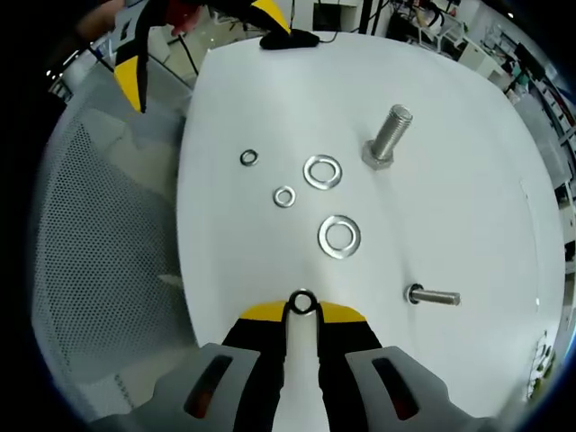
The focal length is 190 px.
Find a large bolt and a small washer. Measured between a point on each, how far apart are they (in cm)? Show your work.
Large bolt: at (376, 150), depth ≈ 15.6 cm
Small washer: at (322, 184), depth ≈ 16.8 cm
Offset in the image plane ≈ 6.0 cm
Depth offset = 16.8 - 15.6 = 1.2 cm
Distance = √(offset in the image plane² + depth offset²) = √(6.0² + 1.2²) = 6.1 cm
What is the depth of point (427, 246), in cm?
15.0
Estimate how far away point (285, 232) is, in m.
0.159
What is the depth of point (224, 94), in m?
0.211
